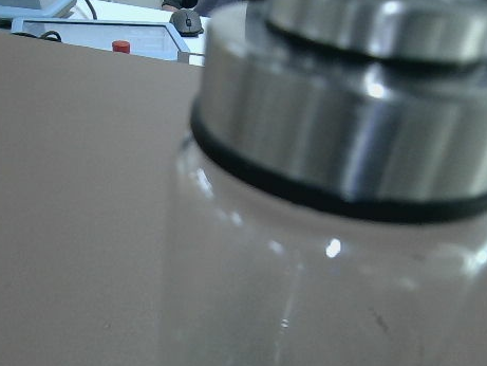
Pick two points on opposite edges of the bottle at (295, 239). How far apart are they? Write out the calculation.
Real size ≈ 19.5 cm
Edge pixels: (170, 209), (474, 283)
Size in the image = √((474 - 170)² + (283 - 209)²) = 313 px
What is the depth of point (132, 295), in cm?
25.6
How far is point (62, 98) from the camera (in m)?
0.447
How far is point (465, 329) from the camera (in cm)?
26.4
